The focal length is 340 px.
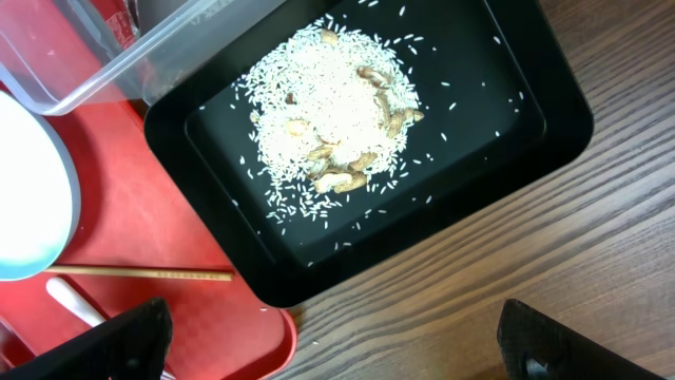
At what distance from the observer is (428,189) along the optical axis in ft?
0.904

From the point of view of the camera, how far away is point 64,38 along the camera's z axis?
0.257 meters

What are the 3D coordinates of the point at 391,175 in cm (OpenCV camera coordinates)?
(4.6, -1.1, 27.6)

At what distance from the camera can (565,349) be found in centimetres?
6.8

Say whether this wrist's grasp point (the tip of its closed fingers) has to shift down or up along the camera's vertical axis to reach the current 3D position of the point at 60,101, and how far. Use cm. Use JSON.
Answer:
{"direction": "up", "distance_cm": 8.2}

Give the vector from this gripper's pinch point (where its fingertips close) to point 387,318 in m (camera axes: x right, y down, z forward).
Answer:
(0.049, 0.082, 0.216)

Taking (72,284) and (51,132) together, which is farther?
(72,284)

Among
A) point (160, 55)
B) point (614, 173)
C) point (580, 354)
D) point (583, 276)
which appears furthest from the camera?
point (583, 276)

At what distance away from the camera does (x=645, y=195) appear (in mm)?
260

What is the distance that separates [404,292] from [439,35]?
0.211 meters

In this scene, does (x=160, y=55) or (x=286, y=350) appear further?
(x=286, y=350)

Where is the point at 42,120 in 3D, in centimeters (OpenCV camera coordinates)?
(-24.3, -5.7, 28.2)

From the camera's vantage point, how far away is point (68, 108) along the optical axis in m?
0.186

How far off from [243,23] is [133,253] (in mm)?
237

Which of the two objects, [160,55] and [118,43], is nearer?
[160,55]

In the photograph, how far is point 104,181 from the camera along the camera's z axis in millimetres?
307

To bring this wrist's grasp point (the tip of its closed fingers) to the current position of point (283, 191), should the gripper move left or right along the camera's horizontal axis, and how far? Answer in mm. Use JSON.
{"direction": "left", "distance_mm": 43}

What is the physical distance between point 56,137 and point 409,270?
0.318 meters

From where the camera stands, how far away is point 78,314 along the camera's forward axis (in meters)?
0.337

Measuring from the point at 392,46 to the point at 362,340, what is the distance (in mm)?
256

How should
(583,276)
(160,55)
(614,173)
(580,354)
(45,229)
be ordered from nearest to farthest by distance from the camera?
1. (580,354)
2. (160,55)
3. (614,173)
4. (583,276)
5. (45,229)

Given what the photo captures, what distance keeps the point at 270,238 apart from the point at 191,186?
79 millimetres

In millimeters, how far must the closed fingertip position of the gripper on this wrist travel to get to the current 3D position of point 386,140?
191

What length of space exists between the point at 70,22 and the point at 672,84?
1.468ft

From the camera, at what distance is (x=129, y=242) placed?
1.050 ft

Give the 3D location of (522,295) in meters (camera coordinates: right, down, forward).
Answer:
(0.161, 0.090, 0.291)

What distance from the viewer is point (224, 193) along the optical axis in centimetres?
29.4
